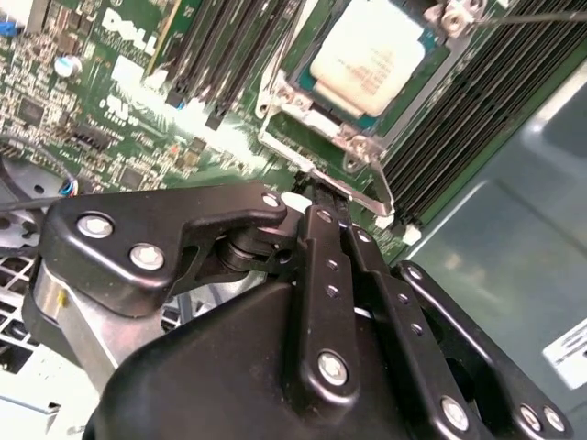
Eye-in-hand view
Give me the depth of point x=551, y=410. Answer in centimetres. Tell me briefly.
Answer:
Looks like 9.0 cm.
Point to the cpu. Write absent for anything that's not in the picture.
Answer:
x=366, y=51
